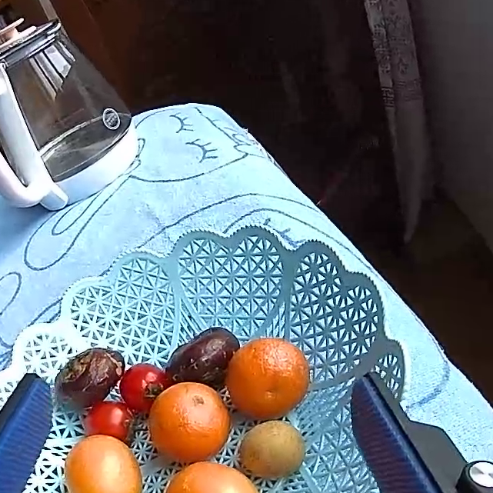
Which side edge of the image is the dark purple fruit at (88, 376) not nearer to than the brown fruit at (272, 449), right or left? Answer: right
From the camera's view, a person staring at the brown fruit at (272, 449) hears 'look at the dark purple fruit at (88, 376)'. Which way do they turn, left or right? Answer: left
